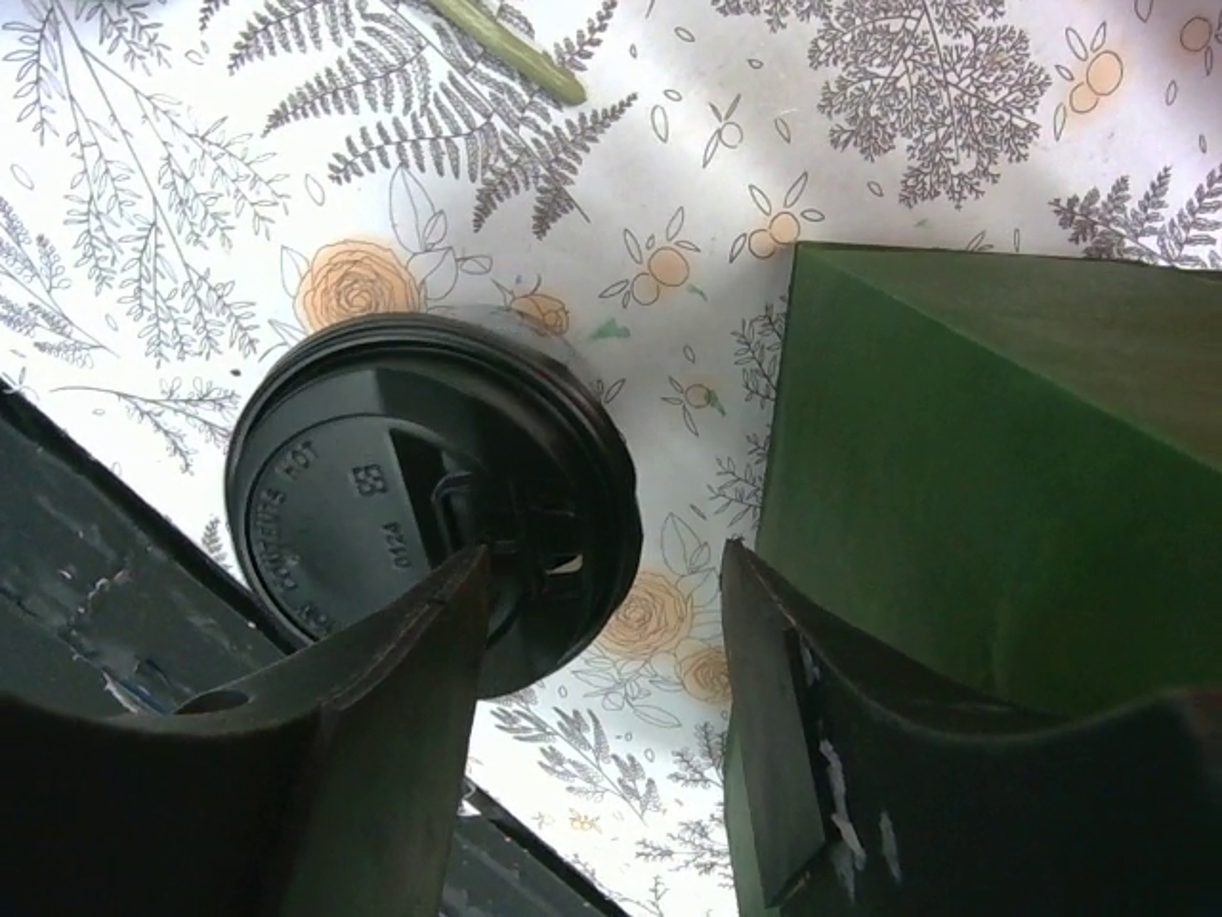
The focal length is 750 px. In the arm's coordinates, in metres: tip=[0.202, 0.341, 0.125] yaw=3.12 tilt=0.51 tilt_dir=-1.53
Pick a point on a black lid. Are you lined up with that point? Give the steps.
Black lid: pixel (405, 440)
Spot straight below the gripper: (605, 552)
Error right in the image ≈ -0.040 m
Error up in the image ≈ 0.024 m
Image right, in the arm's axes = (cos(yaw), sin(yaw)) = (cos(3.12), sin(3.12)) = (-1.000, 0.022)
Image up, in the arm's axes = (-sin(yaw), cos(yaw)) = (-0.022, -1.000)
Move = error right × image right + error up × image up = -0.040 × (-1.000, 0.022) + 0.024 × (-0.022, -1.000) = (0.039, -0.025) m
Goal = tip + move = (0.202, 0.341) + (0.039, -0.025) = (0.241, 0.316) m
Distance to move = √(0.039² + (-0.025)²) = 0.046 m
Lined up (within 0.02 m)? 0.046 ≥ 0.02, so no
